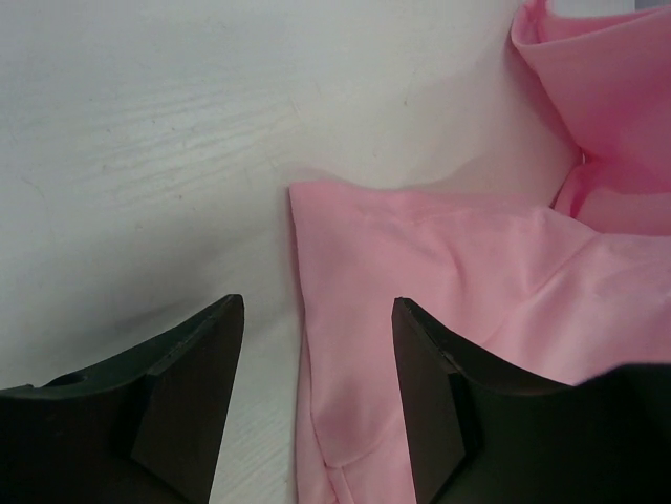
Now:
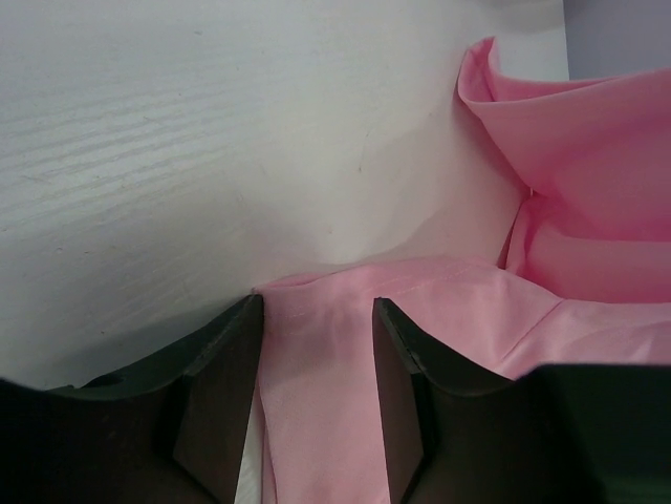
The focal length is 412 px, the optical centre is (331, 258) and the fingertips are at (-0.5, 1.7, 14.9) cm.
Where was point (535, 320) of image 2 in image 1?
[570, 253]
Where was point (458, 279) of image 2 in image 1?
[496, 211]
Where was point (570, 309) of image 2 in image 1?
[607, 242]
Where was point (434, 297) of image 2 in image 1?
[470, 224]
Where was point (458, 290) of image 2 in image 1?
[495, 220]
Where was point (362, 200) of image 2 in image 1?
[406, 131]
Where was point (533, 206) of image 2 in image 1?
[584, 171]
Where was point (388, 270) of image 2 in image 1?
[428, 197]
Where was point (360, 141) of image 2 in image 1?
[407, 76]
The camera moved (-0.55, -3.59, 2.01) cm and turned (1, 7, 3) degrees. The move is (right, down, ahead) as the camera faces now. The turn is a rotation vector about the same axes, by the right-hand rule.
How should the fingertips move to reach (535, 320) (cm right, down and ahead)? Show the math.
In image 1: (570, 253)
Lens distortion: small
Without the rotation = (570, 253) rotated by (-1, -7, -3) degrees = (506, 250)
Disparity in y = 250 - 320 = -70 px
Pixels from centre = 250 - 258 = -8 px
Depth = (focal length · move down - pixels from centre · move ahead) / disparity = (412 · (-3.59) - (-8) · 2.01) / (-70) = (-1479.08 - (-16.08)) / (-70) = -1463 / (-70) = 20.9 cm
Right of the camera ≈ 10.5 cm
Down from the camera ≈ 3.2 cm
From the fingertips = (right, down, depth) - fingertips = (10.5, 3.2, 20.9) - (-0.5, 1.7, 14.9) = (11.0, 1.5, 6.0) cm
Between the fingers? no
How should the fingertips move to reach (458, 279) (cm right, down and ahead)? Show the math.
In image 1: (496, 211)
Lens distortion: small
Without the rotation = (496, 211) rotated by (-1, -7, -3) degrees = (437, 213)
Disparity in y = 213 - 279 = -66 px
Pixels from centre = 213 - 258 = -45 px
Depth = (focal length · move down - pixels from centre · move ahead) / disparity = (412 · (-3.59) - (-45) · 2.01) / (-66) = (-1479.08 - (-90.45)) / (-66) = -1388.63 / (-66) = 21.0 cm
Right of the camera = (x - centre x) · depth / focal length = (458 - 331) · 21.0 / 412 = 6.5 cm
Down from the camera = (y - centre y) · depth / focal length = (279 - 258) · 21.0 / 412 = 1.1 cm
From the fingertips = (right, down, depth) - fingertips = (6.5, 1.1, 21.0) - (-0.5, 1.7, 14.9) = (7.0, -0.6, 6.1) cm
Between the fingers? no
